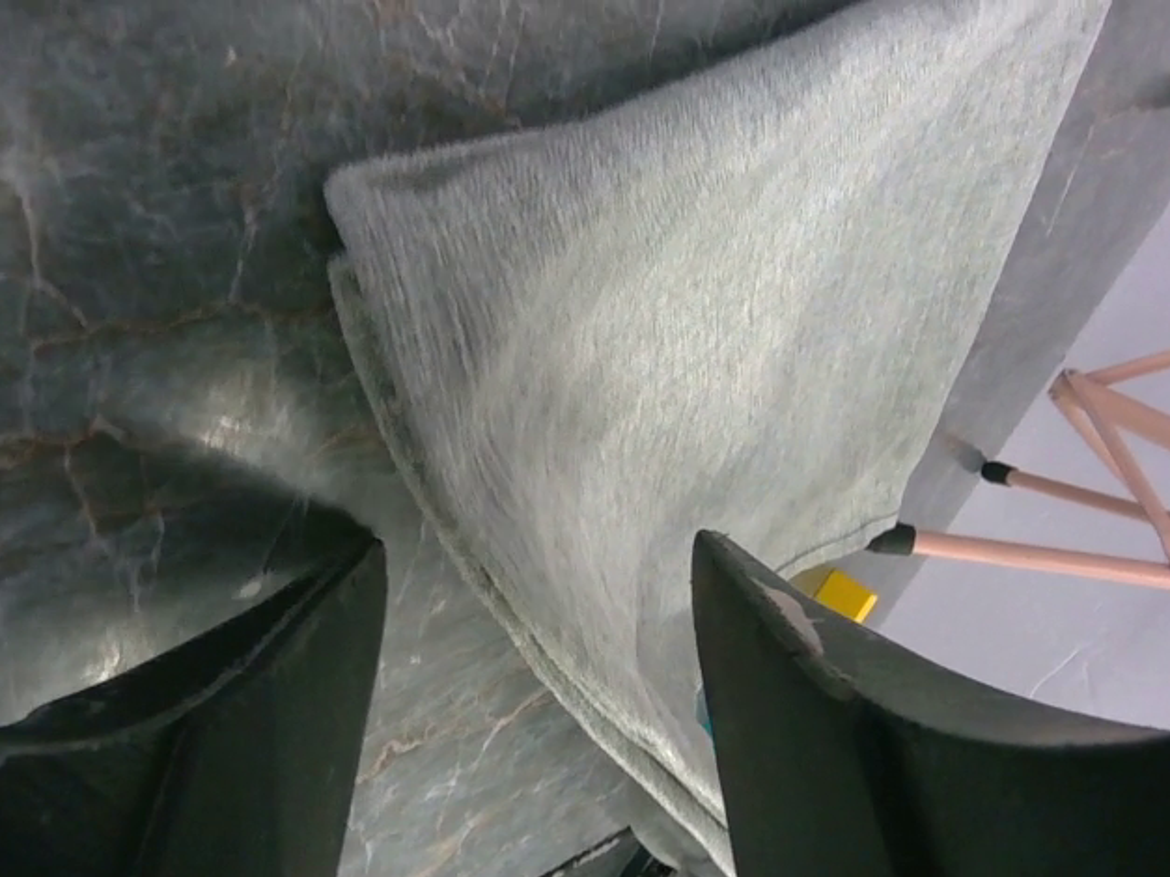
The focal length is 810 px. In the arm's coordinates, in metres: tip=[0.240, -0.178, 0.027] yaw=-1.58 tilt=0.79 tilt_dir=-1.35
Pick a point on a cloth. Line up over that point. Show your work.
Cloth: pixel (665, 290)
Going straight down, the gripper lands at: (498, 525)
Error right in the picture ≈ 0.049 m
Error up in the picture ≈ 0.029 m
Picture right, in the arm's axes = (cos(yaw), sin(yaw)) = (cos(-1.58), sin(-1.58)) = (-0.009, -1.000)
Picture up, in the arm's axes = (-sin(yaw), cos(yaw)) = (1.000, -0.009)
Move = error right × picture right + error up × picture up = 0.049 × (-0.009, -1.000) + 0.029 × (1.000, -0.009) = (0.029, -0.049) m
New position = tip + move = (0.240, -0.178) + (0.029, -0.049) = (0.269, -0.227) m
Distance to move = √(0.029² + (-0.049)²) = 0.057 m
Lined up already (within 0.02 m)? 0.057 ≥ 0.02, so no
